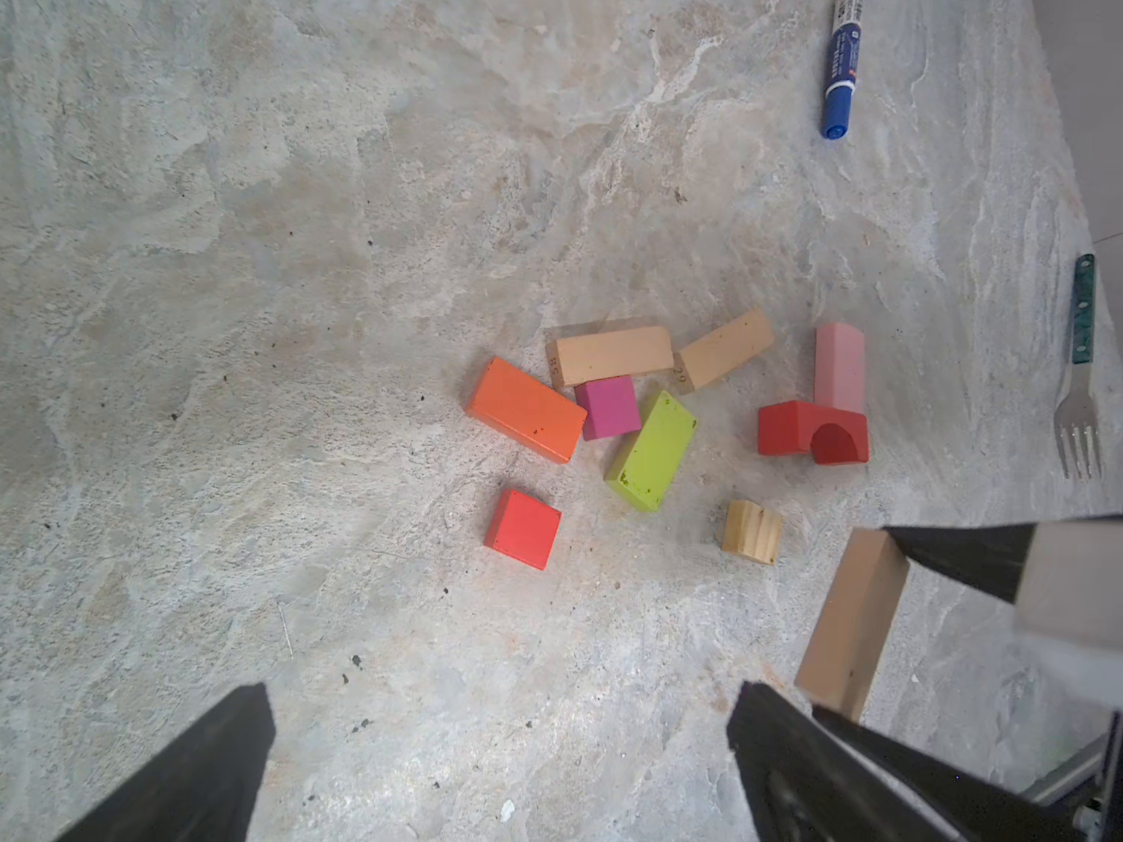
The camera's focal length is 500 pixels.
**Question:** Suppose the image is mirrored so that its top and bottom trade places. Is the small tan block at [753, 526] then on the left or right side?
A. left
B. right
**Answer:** B

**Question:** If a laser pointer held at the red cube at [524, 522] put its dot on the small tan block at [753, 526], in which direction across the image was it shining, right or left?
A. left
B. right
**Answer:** B

